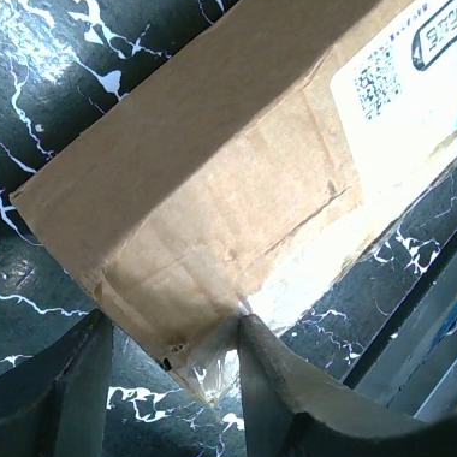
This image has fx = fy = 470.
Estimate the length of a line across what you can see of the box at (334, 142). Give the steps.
Actual size: about 8.9 cm
Opposite edges: (216, 24), (403, 211)
Size in the image = sqrt((403 - 216)^2 + (211 - 24)^2) = 264 px
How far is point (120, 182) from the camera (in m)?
0.122
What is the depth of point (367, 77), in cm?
12.8
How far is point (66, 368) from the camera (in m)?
0.094
